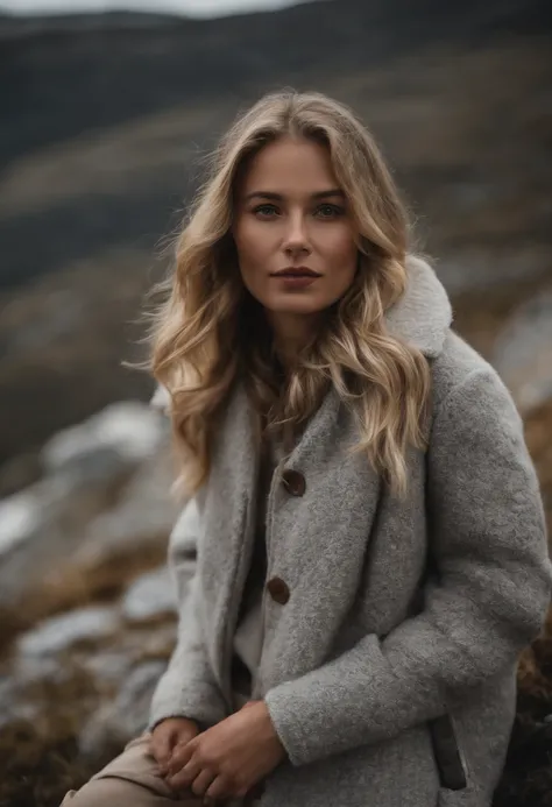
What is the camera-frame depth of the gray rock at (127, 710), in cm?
266.6
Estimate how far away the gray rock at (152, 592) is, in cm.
328.7
